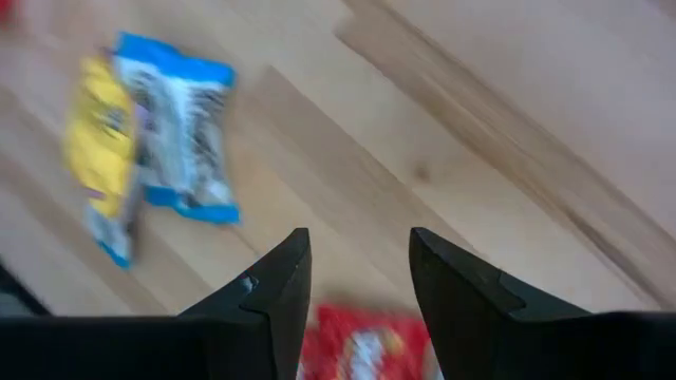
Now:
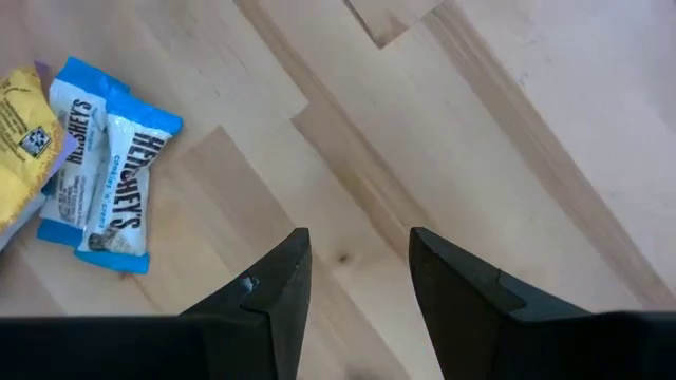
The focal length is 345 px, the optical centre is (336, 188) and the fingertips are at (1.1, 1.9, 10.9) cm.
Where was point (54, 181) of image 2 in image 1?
[141, 151]
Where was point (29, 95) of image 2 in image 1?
[101, 79]
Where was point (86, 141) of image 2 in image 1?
[155, 109]
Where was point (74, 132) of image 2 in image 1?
[143, 103]
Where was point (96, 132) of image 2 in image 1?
[161, 98]
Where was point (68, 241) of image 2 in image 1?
[169, 202]
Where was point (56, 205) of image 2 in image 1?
[151, 173]
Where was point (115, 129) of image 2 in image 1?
[175, 91]
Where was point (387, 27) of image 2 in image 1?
out of view
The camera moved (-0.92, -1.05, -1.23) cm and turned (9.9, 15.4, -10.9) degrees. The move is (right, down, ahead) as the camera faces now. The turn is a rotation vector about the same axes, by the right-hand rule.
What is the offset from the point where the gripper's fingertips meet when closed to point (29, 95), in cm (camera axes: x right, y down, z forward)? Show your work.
Match in image 1: (101, 79)
Lens distortion: small
Without the rotation = (101, 79) rotated by (-9.9, -15.4, 10.9) degrees = (-21, 63)
Disparity in x = -21 - 29 = -50 px
Pixels from centre = -21 - 336 = -357 px
Depth = (focal length × move right - pixels from centre × move ahead) / disparity = (345 × (-0.92) - (-357) × (-1.23)) / (-50) = (-317.4 - 439.11) / (-50) = -756.51 / (-50) = 15.1 cm
Right of the camera ≈ -13.7 cm
Down from the camera ≈ -4.1 cm
Offset = (right, down, depth) - fingertips = (-13.7, -4.1, 15.1) - (1.1, 1.9, 10.9) = (-14.8, -6.0, 4.2) cm
Between the fingers? no
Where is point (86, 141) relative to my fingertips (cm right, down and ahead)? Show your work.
Match in image 1: (155, 109)
Lens distortion: small
Without the rotation = (155, 109) rotated by (-9.9, -15.4, 10.9) degrees = (42, 113)
Disparity in x = 42 - 86 = -44 px
Pixels from centre = 42 - 336 = -294 px
Depth = (focal length × move right - pixels from centre × move ahead) / disparity = (345 × (-0.92) - (-294) × (-1.23)) / (-44) = (-317.4 - 361.62) / (-44) = -679.02 / (-44) = 15.4 cm
Right of the camera ≈ -11.4 cm
Down from the camera ≈ -2.1 cm
Offset = (right, down, depth) - fingertips = (-11.4, -2.1, 15.4) - (1.1, 1.9, 10.9) = (-12.5, -4.0, 4.5) cm
Between the fingers? no
